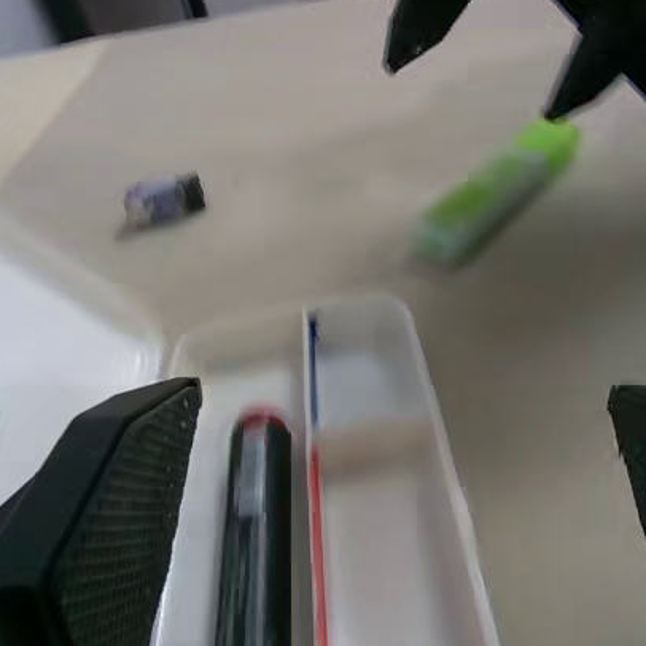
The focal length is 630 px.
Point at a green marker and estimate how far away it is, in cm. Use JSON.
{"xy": [466, 217], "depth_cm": 27.7}
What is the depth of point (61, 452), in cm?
7.0
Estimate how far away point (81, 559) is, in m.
0.062
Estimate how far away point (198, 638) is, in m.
0.160
